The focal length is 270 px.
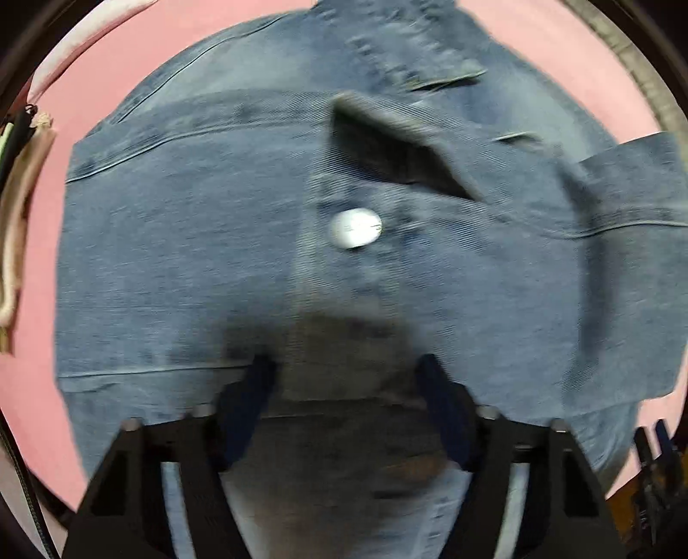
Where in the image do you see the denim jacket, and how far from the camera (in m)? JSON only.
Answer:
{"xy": [215, 241], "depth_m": 0.129}

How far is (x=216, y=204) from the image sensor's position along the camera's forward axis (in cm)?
13.0

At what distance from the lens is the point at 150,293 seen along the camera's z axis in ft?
0.410

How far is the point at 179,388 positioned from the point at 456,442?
0.141 metres

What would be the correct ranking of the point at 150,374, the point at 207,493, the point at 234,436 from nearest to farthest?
the point at 207,493 → the point at 234,436 → the point at 150,374

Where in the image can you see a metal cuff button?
(355,227)

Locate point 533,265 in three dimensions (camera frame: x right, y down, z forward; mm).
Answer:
(124, -16, 140)

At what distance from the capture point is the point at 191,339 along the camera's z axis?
12.6cm

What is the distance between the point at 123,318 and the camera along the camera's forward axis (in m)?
0.123

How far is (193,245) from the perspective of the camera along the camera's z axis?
0.128m

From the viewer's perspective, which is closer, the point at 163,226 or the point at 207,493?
the point at 207,493

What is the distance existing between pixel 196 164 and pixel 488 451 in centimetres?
19.5

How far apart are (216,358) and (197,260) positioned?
5.4 cm

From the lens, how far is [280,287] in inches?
5.12

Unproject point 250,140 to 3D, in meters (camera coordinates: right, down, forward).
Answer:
(-0.056, -0.090, 0.133)

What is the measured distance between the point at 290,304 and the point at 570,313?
194mm

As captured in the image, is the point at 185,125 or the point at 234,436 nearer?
the point at 234,436

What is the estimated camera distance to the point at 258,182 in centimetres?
13.2

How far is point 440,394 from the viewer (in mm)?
92
